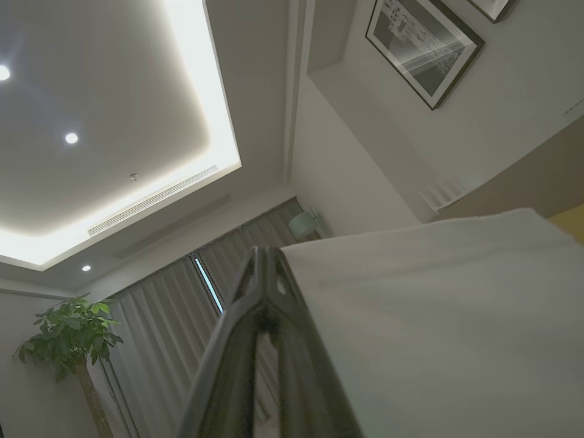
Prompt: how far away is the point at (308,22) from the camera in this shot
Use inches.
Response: Roughly 72.5 inches.

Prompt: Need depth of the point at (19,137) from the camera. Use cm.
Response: Roughly 169.2 centimetres.

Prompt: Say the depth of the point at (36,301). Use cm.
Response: Roughly 269.4 centimetres.

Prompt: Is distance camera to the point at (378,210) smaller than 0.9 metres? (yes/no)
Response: No.

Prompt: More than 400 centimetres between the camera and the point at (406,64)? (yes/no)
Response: No.

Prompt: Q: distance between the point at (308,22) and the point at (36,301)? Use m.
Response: Roughly 3.473 metres.

